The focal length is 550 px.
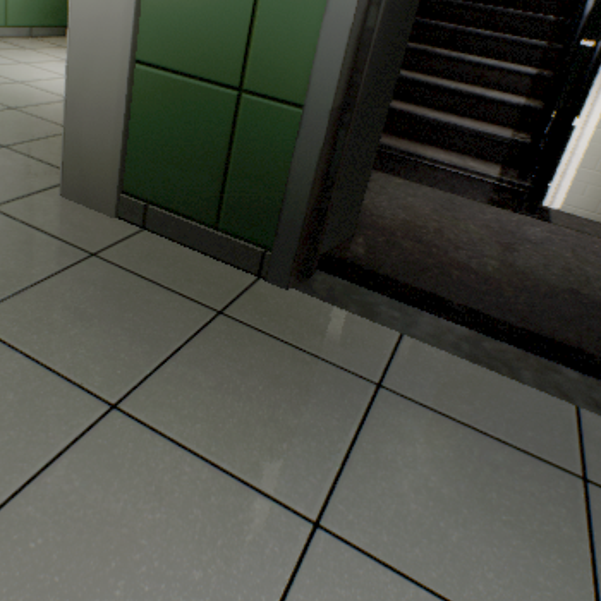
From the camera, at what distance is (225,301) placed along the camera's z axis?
5.74 ft

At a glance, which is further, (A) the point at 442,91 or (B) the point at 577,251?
(A) the point at 442,91

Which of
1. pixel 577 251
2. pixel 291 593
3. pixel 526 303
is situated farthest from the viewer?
pixel 577 251

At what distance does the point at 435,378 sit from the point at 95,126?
1.44 metres

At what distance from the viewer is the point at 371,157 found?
2.18 m

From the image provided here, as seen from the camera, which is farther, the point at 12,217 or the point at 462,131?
the point at 462,131

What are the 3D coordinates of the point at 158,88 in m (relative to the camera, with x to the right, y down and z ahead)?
(-0.49, -0.74, 1.77)

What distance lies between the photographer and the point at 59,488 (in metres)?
1.07

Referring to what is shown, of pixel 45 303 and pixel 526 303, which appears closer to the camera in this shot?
pixel 45 303

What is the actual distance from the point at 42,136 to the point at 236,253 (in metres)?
1.50

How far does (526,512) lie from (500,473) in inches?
4.0

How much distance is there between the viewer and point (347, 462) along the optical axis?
1326 millimetres

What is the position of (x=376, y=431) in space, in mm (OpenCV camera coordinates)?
(172, 302, 1434)

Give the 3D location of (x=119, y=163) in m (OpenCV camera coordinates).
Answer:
(-0.68, -0.51, 1.93)

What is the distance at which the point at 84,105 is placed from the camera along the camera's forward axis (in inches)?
74.0

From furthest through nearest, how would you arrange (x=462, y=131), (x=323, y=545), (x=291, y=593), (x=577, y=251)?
(x=462, y=131), (x=577, y=251), (x=323, y=545), (x=291, y=593)

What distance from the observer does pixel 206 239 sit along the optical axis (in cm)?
194

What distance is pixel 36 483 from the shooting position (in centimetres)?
107

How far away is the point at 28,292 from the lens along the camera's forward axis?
1.54 metres

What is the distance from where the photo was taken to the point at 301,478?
4.12ft

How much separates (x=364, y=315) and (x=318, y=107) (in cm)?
70

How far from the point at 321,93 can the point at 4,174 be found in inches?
57.6

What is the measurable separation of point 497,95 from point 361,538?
10.3 ft
